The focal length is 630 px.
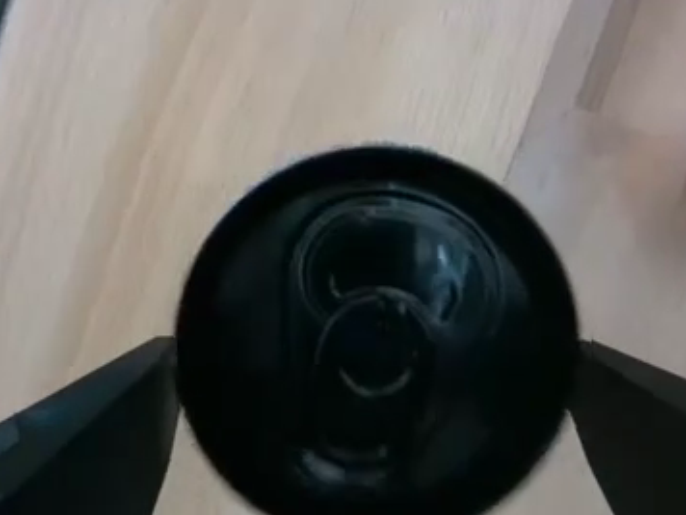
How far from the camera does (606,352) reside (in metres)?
0.102

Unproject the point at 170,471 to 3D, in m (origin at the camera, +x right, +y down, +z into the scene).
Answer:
(-0.068, 0.084, 0.243)

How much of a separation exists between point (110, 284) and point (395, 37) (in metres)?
0.142

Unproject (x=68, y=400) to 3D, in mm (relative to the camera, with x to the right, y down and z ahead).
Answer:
(-35, 18, 78)

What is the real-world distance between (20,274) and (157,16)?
111mm

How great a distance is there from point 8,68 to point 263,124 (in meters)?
0.098

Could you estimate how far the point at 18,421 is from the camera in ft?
0.236

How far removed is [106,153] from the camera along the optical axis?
0.760 feet

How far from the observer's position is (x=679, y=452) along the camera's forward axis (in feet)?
0.261

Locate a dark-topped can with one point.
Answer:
[374,338]

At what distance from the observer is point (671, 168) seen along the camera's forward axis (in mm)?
286

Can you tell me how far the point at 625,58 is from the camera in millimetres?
280

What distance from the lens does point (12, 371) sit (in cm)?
23.7

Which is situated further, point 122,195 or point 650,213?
point 650,213

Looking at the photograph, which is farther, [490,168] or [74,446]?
[490,168]

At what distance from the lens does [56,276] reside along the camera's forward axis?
0.770ft

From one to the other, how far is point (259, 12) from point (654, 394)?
19.5 centimetres

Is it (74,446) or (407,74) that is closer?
(74,446)
